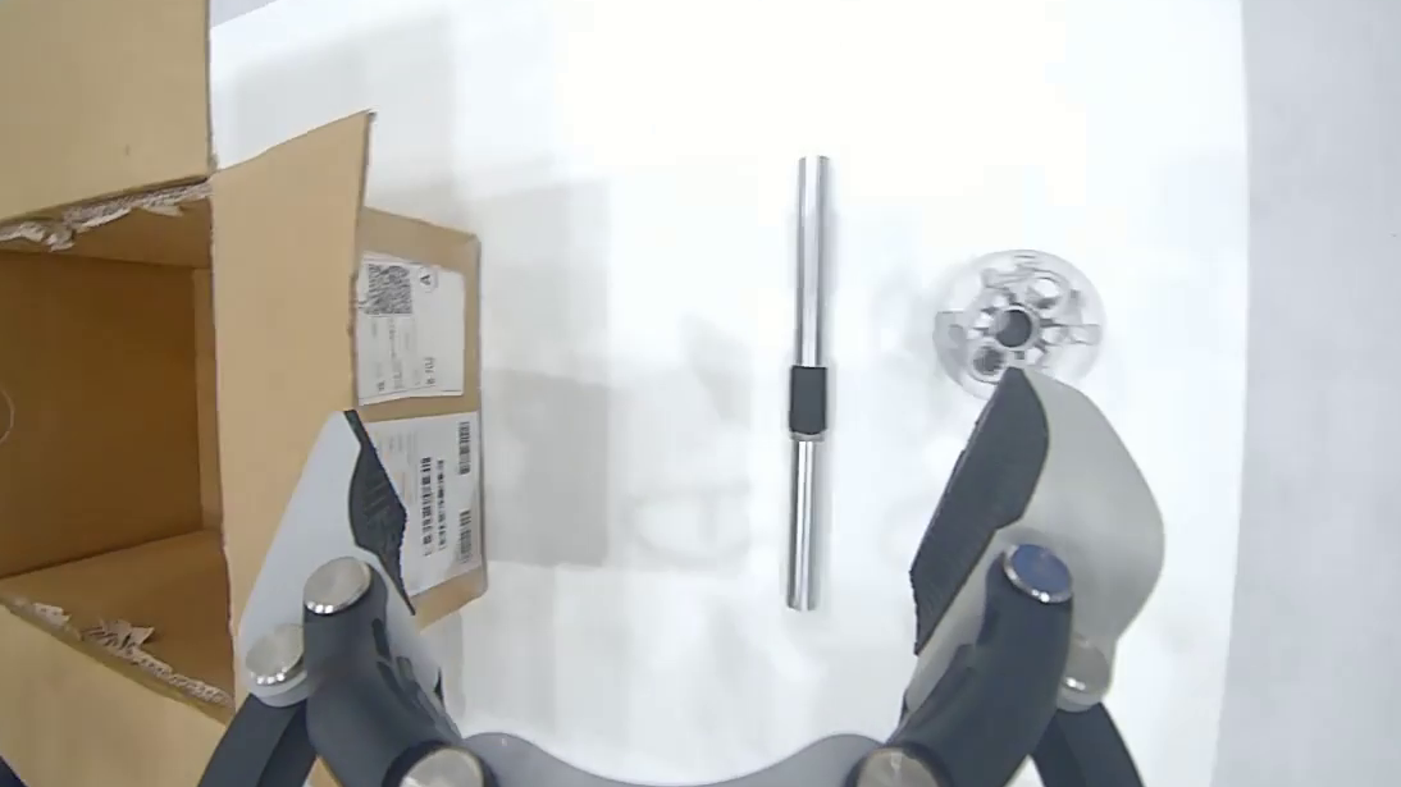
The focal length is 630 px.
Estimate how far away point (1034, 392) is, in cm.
9.6
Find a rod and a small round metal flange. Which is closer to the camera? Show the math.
Rod: pixel (811, 376), depth ≈ 30.6 cm
Small round metal flange: pixel (1018, 324), depth ≈ 23.2 cm
Compare the depths: 23.2 < 30.6
Closer to the camera: small round metal flange
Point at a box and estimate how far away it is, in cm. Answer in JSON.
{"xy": [91, 392], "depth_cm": 43.4}
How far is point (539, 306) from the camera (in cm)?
38.0
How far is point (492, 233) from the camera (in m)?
0.392
